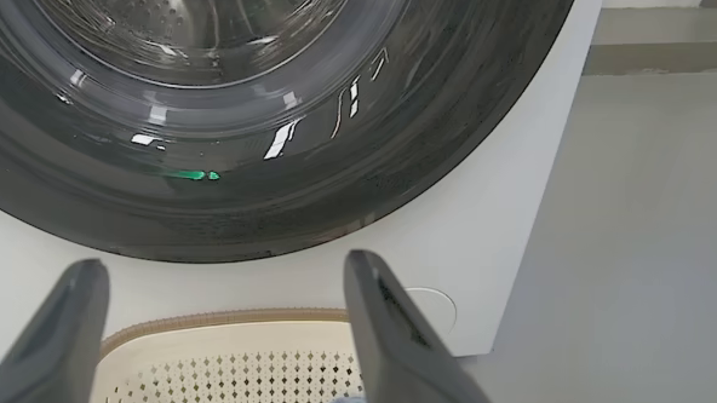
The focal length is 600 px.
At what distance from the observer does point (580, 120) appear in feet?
3.780

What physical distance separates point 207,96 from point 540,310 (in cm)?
49.6

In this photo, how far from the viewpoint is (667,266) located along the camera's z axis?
33.42 inches

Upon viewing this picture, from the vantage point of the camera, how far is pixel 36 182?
1.270ft

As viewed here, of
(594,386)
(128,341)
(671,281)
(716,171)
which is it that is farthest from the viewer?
(716,171)

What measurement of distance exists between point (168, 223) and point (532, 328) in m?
0.469

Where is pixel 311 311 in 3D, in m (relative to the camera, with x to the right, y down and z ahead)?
(-0.043, 0.100, 0.549)

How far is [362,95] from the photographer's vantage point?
16.84 inches

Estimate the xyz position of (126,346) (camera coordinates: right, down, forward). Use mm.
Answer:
(-200, 128, 500)

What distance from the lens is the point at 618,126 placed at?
1.154 m

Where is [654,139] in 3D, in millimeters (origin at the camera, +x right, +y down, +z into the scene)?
(498, -108, 1123)

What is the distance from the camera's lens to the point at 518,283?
2.617 feet

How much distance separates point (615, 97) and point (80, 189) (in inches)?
43.91

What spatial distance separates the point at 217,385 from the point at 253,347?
55mm

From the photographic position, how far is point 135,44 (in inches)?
16.58

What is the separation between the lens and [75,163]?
0.392 meters

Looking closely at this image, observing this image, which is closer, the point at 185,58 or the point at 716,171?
the point at 185,58

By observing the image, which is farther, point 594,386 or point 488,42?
point 594,386

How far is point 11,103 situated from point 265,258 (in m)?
0.225

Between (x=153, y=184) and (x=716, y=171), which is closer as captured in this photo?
(x=153, y=184)

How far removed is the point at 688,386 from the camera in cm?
69.6

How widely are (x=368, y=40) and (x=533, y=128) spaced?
0.517 ft

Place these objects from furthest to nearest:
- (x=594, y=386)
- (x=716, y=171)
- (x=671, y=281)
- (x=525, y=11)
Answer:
1. (x=716, y=171)
2. (x=671, y=281)
3. (x=594, y=386)
4. (x=525, y=11)
